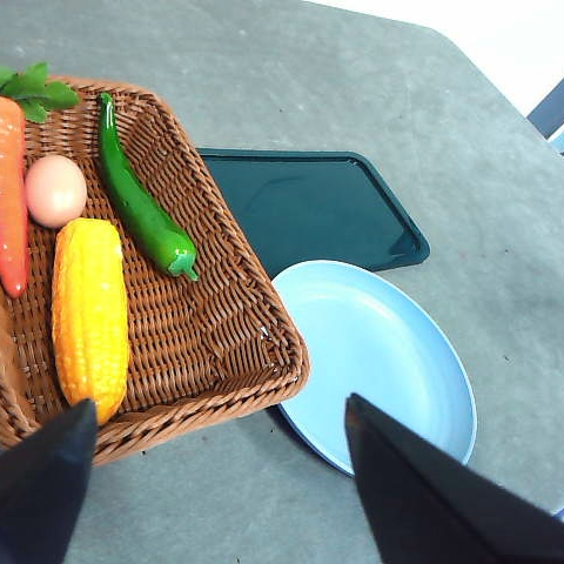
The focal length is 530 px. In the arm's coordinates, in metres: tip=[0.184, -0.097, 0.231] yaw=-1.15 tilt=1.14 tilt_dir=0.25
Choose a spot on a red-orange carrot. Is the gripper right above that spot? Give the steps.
Red-orange carrot: pixel (0, 189)
Going straight down, the gripper lands: below the picture
Gap right in the picture ≈ -0.100 m
Gap up in the picture ≈ 0.222 m
Picture right, in the arm's axes = (cos(yaw), sin(yaw)) = (cos(-1.15), sin(-1.15)) = (0.408, -0.913)
Picture up, in the arm's axes = (-sin(yaw), cos(yaw)) = (0.913, 0.408)
Move = gap right × picture right + gap up × picture up = -0.100 × (0.408, -0.913) + 0.222 × (0.913, 0.408) = (0.162, 0.182) m
Goal = tip + move = (0.184, -0.097) + (0.162, 0.182) = (0.346, 0.085) m
Distance to move = √(0.162² + 0.182²) = 0.244 m
Lined up (within 0.02 m)? 0.244 ≥ 0.02, so no
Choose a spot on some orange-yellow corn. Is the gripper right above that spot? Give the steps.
Orange-yellow corn: pixel (91, 315)
Going straight down, the gripper lands: below the picture
Gap right in the picture ≈ -0.027 m
Gap up in the picture ≈ 0.137 m
Picture right, in the arm's axes = (cos(yaw), sin(yaw)) = (cos(-1.15), sin(-1.15)) = (0.408, -0.913)
Picture up, in the arm's axes = (-sin(yaw), cos(yaw)) = (0.913, 0.408)
Move = gap right × picture right + gap up × picture up = -0.027 × (0.408, -0.913) + 0.137 × (0.913, 0.408) = (0.114, 0.081) m
Goal = tip + move = (0.184, -0.097) + (0.114, 0.081) = (0.298, -0.016) m
Distance to move = √(0.114² + 0.081²) = 0.140 m
Lined up (within 0.02 m)? 0.140 ≥ 0.02, so no
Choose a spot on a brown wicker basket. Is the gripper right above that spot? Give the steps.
Brown wicker basket: pixel (226, 341)
Going straight down, the gripper lands: below the picture
Gap right in the picture ≈ 0.071 m
Gap up in the picture ≈ 0.168 m
Picture right, in the arm's axes = (cos(yaw), sin(yaw)) = (cos(-1.15), sin(-1.15)) = (0.408, -0.913)
Picture up, in the arm's axes = (-sin(yaw), cos(yaw)) = (0.913, 0.408)
Move = gap right × picture right + gap up × picture up = 0.071 × (0.408, -0.913) + 0.168 × (0.913, 0.408) = (0.182, 0.004) m
Goal = tip + move = (0.184, -0.097) + (0.182, 0.004) = (0.366, -0.093) m
Distance to move = √(0.182² + 0.004²) = 0.182 m
Lined up (within 0.02 m)? 0.182 ≥ 0.02, so no
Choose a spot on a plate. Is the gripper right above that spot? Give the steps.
Plate: pixel (378, 358)
Going straight down, the gripper lands: below the picture
Gap right in the picture ≈ 0.222 m
Gap up in the picture ≈ 0.204 m
Picture right, in the arm's axes = (cos(yaw), sin(yaw)) = (cos(-1.15), sin(-1.15)) = (0.408, -0.913)
Picture up, in the arm's axes = (-sin(yaw), cos(yaw)) = (0.913, 0.408)
Move = gap right × picture right + gap up × picture up = 0.222 × (0.408, -0.913) + 0.204 × (0.913, 0.408) = (0.277, -0.119) m
Goal = tip + move = (0.184, -0.097) + (0.277, -0.119) = (0.461, -0.216) m
Distance to move = √(0.277² + (-0.119)²) = 0.301 m
Lined up (within 0.02 m)? 0.301 ≥ 0.02, so no
